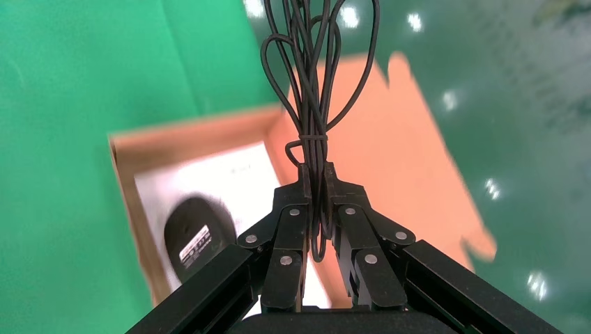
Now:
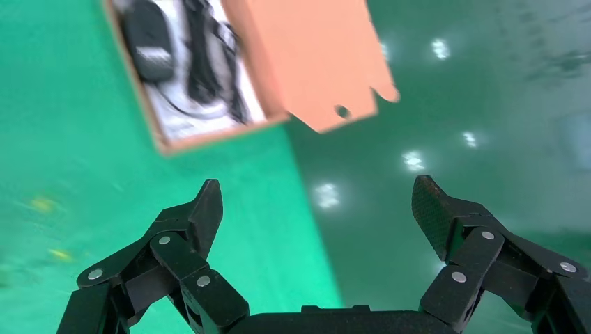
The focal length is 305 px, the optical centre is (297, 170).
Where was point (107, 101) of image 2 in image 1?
[112, 309]
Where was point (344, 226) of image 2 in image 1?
out of view
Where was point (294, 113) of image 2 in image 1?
hidden
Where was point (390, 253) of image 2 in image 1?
out of view
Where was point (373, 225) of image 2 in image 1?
out of view
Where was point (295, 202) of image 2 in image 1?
out of view
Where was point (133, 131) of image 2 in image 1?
out of view
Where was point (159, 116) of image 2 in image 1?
hidden
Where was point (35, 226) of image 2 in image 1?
out of view
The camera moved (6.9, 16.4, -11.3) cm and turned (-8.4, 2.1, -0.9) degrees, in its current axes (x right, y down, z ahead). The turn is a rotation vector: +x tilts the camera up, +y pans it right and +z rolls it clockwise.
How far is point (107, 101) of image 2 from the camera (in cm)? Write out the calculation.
Match in image 1: (112, 309)
Lens distortion: small
Corrected for the turn = (112, 309) rotated by (8.4, -2.1, 0.9) degrees = (105, 258)
Shift in y = 258 − 101 = 157 px
Pixels from centre = 258 − 170 = 88 px
Depth = (focal length × move down − pixels from centre × move ahead) ÷ shift = (305 × 16.4 − 88 × (-11.3)) ÷ 157 = (5002 − (-994.4)) ÷ 157 = 5996.4 ÷ 157 = 38.2 cm
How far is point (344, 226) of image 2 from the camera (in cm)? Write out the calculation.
Match in image 1: out of view, so can't triangulate
Depth ≈ 53.9 cm
